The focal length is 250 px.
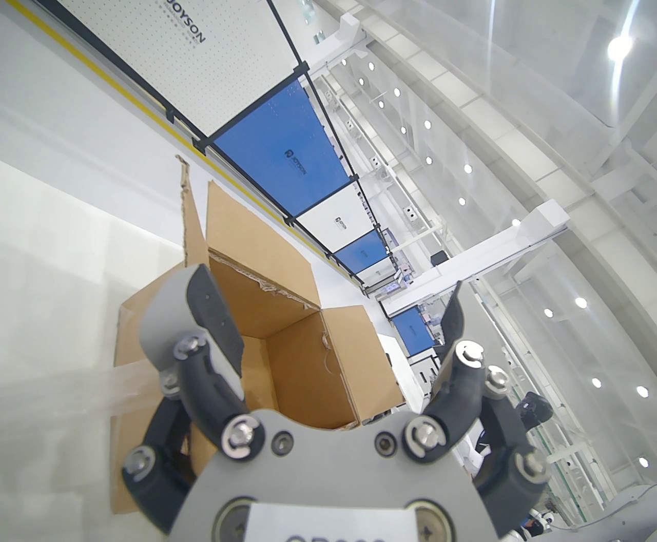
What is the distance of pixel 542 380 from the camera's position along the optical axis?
19.276ft

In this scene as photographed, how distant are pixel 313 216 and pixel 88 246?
324.6cm

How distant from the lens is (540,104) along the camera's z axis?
14.263 feet

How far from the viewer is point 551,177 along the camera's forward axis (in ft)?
15.166

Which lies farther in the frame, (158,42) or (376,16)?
(376,16)

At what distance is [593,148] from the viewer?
154.14 inches

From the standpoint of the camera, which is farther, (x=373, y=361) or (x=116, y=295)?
(x=373, y=361)

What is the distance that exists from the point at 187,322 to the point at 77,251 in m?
0.365

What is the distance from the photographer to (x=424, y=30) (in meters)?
5.609

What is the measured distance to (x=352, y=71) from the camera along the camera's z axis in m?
7.412

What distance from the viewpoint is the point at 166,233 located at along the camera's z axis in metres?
1.366

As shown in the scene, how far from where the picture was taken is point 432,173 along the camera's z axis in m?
7.324

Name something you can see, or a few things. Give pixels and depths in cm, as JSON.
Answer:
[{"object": "box", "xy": [288, 328], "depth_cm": 54.1}]

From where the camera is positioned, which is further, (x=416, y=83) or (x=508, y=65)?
(x=416, y=83)

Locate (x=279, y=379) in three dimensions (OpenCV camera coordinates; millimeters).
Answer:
(-118, 229, 512)

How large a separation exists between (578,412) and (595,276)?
3.532 m

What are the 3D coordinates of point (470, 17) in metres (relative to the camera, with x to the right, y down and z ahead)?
(2.690, -5.070, 4.415)

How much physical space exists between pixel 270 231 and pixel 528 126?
6671 millimetres
